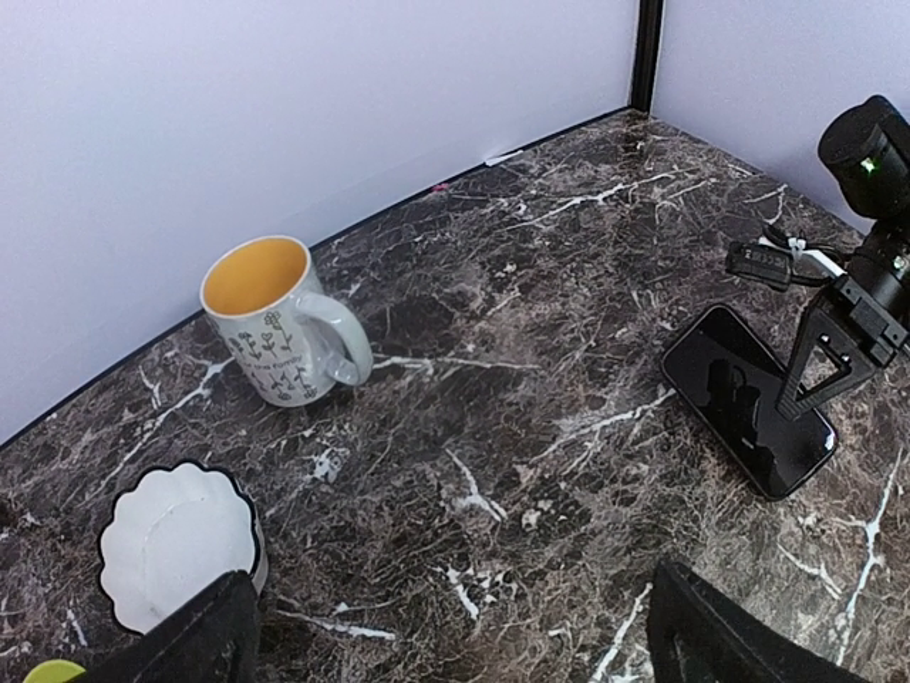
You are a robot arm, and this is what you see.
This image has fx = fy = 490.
Is the strip of image to the left of the small white dish at (185,527) narrower than the strip to its right?
A) yes B) no
Answer: A
Suppose the patterned mug is dragged straight away from the phone. Which way does it move in the camera's view, left or right?
A) left B) right
Answer: A
Would swinging the camera left bring the patterned mug closer to the middle of the image?
A) no B) yes
Answer: B
After a quarter turn to the right, which edge would the phone be closer to, the bottom or top?
A) top B) bottom
Answer: B
